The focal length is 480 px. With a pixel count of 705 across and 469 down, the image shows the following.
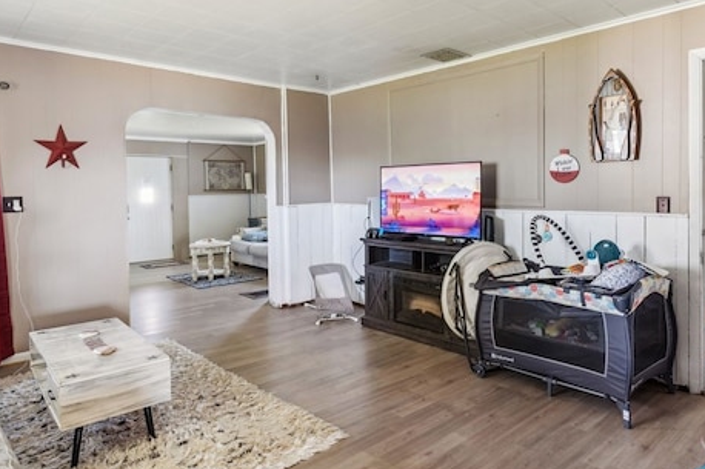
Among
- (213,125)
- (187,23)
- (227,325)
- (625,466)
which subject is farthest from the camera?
(213,125)

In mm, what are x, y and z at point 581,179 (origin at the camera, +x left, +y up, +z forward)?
(-1707, 418, 3544)

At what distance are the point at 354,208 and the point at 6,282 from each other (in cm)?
322

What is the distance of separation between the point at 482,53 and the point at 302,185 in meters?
2.47

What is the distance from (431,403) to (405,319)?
136 cm

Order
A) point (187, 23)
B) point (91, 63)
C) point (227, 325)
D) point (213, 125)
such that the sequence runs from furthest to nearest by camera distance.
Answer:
point (213, 125), point (227, 325), point (91, 63), point (187, 23)

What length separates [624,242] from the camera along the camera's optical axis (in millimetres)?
3306

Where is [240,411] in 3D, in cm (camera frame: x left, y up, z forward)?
(65, -104, 295)

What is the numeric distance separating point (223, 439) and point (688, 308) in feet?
9.60

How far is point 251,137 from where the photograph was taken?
9261mm

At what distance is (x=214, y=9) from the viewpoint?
3.05 meters

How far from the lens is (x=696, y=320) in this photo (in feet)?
10.0

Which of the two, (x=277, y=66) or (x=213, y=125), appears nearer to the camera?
(x=277, y=66)

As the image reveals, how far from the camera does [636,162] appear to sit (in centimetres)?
323

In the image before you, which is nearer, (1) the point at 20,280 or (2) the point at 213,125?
(1) the point at 20,280

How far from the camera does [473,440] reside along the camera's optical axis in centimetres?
260

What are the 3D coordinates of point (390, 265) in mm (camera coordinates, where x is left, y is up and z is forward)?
(-354, -278, 4521)

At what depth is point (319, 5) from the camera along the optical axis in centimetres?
296

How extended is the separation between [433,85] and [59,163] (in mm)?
3315

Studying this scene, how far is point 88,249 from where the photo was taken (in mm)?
4111

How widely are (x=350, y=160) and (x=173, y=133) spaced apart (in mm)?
4402

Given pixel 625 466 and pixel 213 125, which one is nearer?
pixel 625 466

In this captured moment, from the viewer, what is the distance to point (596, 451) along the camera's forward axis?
97.0 inches
